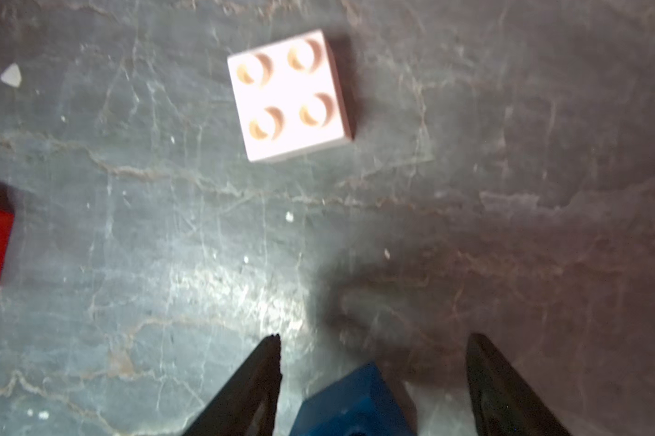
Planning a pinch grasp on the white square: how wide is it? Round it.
I'd say 3 cm.
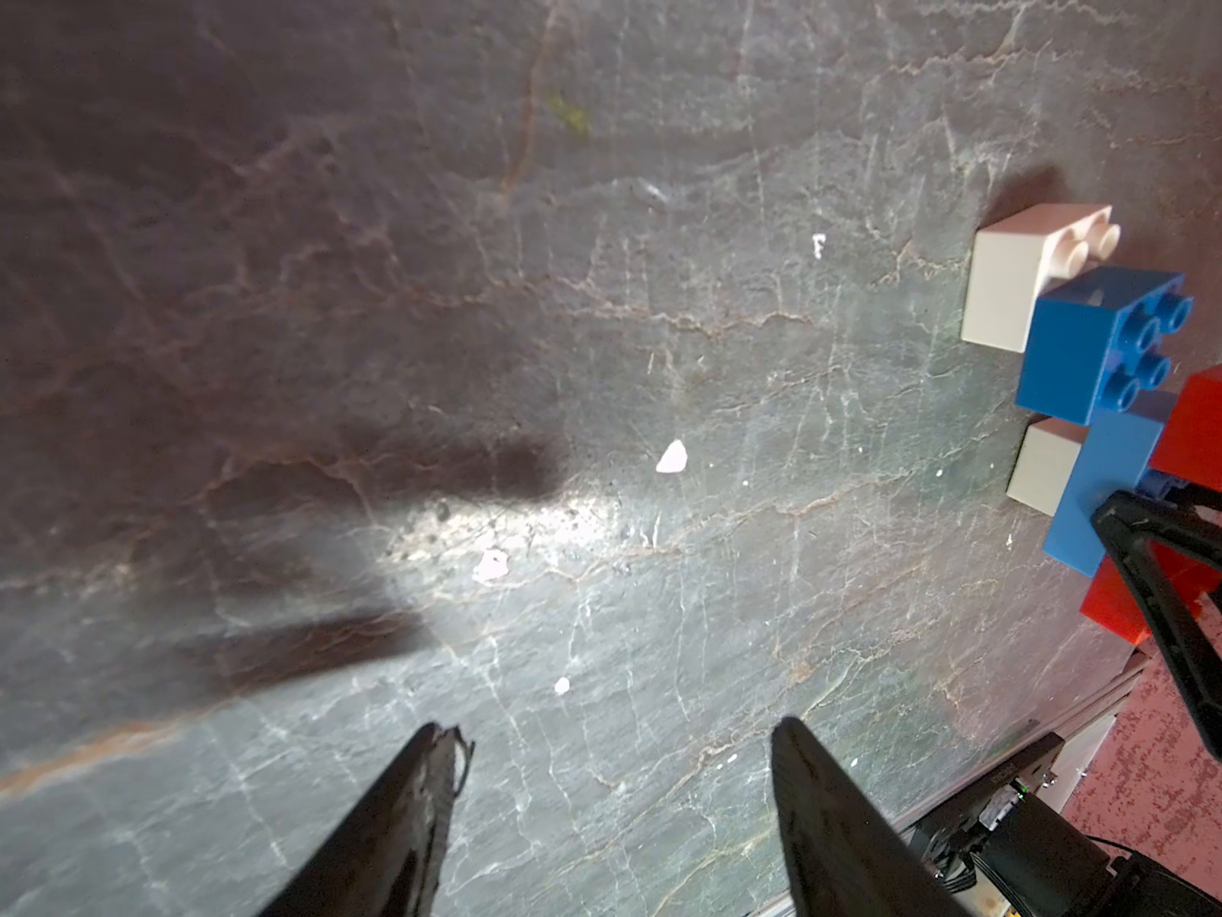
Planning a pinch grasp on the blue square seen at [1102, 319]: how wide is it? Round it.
I'd say 4 cm.
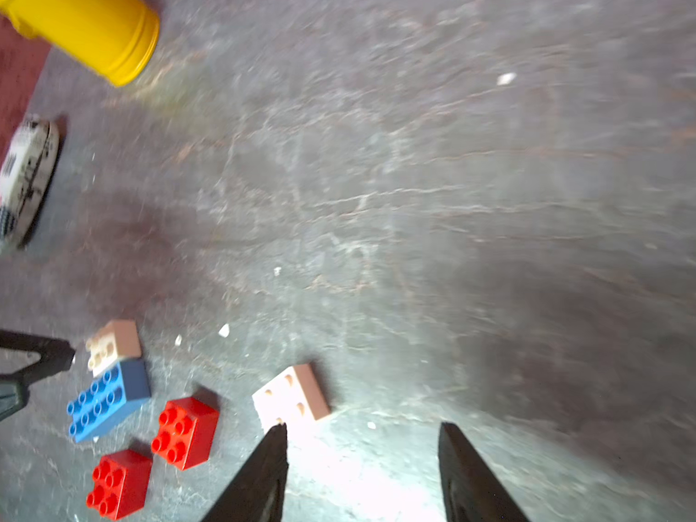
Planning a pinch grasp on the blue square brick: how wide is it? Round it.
I'd say 4 cm.
